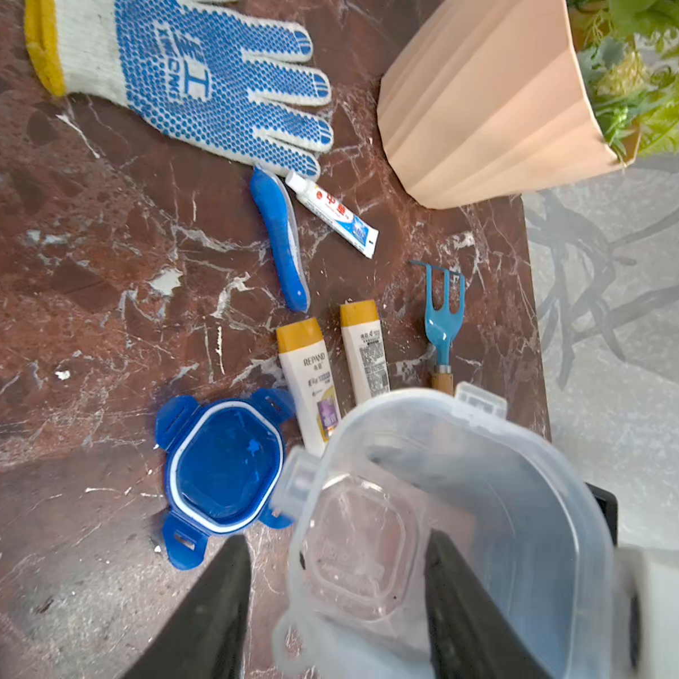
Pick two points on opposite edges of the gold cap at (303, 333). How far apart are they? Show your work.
True size ≈ 3.4 cm
Endpoints: (277, 341), (319, 329)
Apparent size = √((319 − 277)² + (341 − 329)²) = 44 px
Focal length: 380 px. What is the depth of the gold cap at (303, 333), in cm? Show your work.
Depth = focal length × true size ÷ apparent size = 380 × 3.4 ÷ 44 = 29.4 cm
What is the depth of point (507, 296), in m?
0.555
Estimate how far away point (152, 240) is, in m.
0.248
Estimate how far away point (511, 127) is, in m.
0.296
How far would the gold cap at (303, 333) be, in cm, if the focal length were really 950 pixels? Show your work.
Depth = focal length × true size ÷ apparent size = 950 × 3.4 ÷ 44 = 73.4 cm
